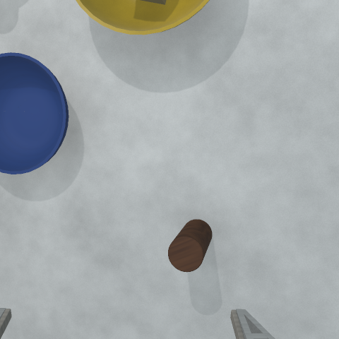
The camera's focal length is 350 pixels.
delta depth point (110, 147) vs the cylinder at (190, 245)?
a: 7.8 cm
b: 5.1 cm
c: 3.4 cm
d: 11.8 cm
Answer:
a
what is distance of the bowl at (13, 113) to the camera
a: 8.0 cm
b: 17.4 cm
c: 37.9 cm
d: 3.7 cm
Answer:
c
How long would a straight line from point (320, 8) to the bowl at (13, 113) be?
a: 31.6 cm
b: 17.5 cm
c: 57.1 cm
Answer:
a
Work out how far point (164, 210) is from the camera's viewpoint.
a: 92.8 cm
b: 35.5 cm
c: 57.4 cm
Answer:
b
